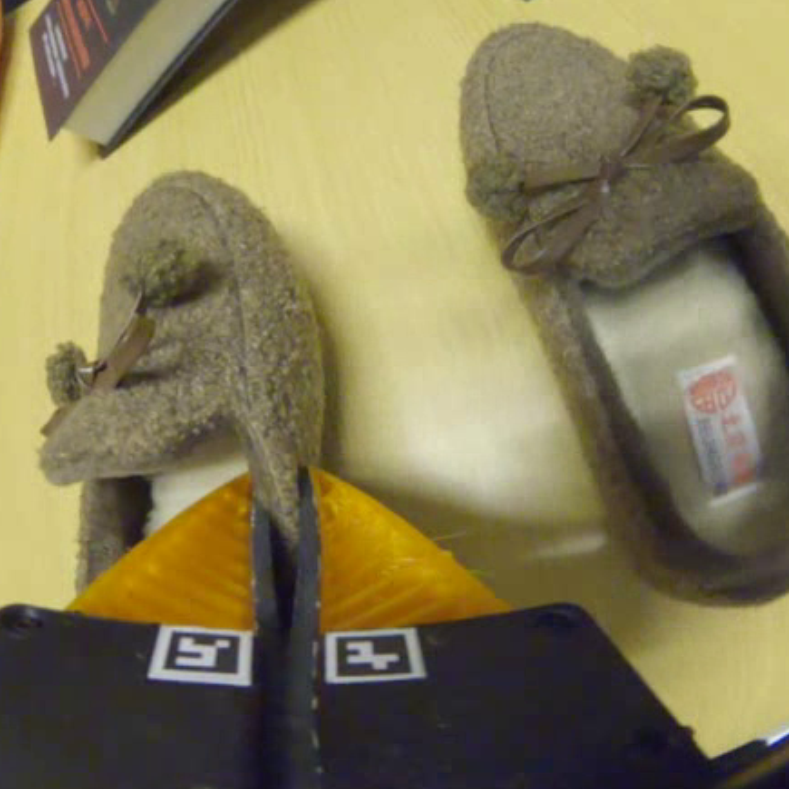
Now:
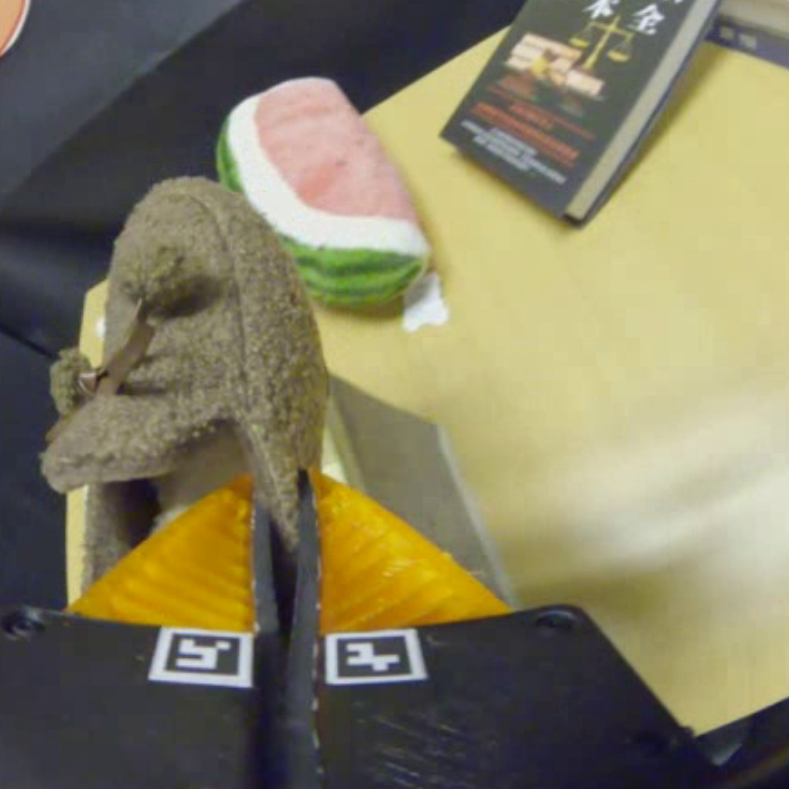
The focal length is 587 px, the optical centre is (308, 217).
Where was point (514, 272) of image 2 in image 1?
[30, 199]
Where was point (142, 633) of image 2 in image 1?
on the gripper
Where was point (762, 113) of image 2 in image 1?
[400, 31]
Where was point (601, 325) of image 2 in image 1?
[50, 286]
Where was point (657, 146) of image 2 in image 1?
[233, 60]
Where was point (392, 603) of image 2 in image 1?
on the gripper
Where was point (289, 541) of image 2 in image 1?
on the gripper
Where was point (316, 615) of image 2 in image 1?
on the gripper
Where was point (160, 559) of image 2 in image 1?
on the gripper
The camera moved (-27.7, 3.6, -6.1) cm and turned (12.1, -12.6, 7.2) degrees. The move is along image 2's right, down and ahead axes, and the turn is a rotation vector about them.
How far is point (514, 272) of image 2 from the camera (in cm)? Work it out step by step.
In image 1: (30, 199)
Lens distortion: too large to triangulate
Estimated depth ≈ 45.3 cm
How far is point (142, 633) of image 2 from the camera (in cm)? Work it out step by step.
In image 1: it moves with the camera, so can't triangulate
Estimated depth ≈ 6.1 cm
